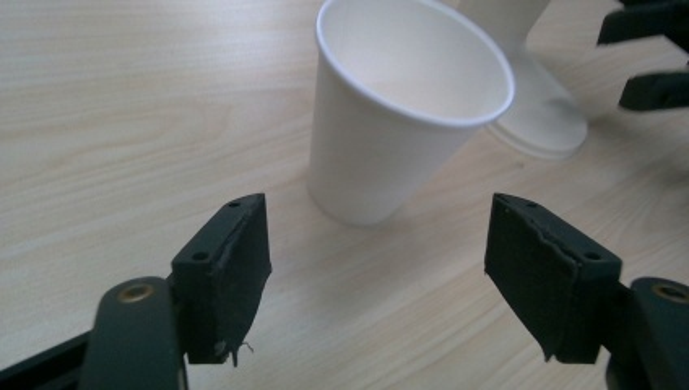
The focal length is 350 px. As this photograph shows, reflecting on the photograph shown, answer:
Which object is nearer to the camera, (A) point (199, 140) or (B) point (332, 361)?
(B) point (332, 361)

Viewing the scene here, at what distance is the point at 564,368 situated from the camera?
17.0cm

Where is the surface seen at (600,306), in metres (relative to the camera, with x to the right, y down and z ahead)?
(0.047, 0.021, 0.064)

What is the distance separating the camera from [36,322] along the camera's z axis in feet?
0.428

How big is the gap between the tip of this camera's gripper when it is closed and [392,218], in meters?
0.086

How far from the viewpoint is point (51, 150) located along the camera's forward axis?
170mm

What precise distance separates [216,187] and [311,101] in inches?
3.47

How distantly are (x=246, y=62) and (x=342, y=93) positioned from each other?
14.8cm

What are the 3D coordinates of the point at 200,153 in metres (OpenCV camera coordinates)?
(-0.077, -0.022, 0.191)

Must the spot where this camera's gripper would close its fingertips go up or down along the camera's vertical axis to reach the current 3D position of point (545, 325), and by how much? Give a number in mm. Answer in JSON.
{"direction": "down", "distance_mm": 21}

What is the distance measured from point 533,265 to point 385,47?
11.4cm

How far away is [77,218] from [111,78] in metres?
0.094

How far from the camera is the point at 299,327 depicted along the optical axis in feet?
0.503

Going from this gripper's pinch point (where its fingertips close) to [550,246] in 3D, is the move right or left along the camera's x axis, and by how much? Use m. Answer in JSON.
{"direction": "right", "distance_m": 0.032}

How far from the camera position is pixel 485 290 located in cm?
18.5

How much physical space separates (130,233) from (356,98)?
4.71 inches

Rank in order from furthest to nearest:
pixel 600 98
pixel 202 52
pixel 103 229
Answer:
pixel 600 98, pixel 202 52, pixel 103 229

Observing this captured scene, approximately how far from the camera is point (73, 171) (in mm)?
167

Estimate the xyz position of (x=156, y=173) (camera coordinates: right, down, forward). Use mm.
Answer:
(-95, -11, 178)

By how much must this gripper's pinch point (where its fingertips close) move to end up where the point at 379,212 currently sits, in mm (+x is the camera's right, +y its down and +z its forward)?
(8, 2, 67)

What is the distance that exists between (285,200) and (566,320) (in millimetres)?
143

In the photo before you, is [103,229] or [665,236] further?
[665,236]

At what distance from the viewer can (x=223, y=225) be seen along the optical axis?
0.083 meters

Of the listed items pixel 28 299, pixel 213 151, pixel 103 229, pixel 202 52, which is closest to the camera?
pixel 28 299

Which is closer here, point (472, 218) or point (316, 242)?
point (316, 242)

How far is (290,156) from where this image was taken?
20.4 centimetres

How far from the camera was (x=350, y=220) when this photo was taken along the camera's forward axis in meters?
0.185
